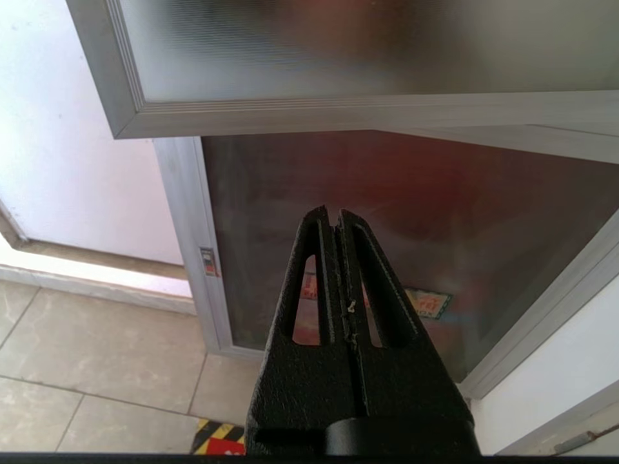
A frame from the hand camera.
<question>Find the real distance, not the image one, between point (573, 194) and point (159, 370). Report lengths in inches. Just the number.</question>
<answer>42.5</answer>
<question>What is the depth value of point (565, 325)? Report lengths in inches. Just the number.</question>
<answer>27.7</answer>
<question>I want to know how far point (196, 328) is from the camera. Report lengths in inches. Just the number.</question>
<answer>49.4</answer>
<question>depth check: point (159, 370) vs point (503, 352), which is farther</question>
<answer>point (159, 370)</answer>
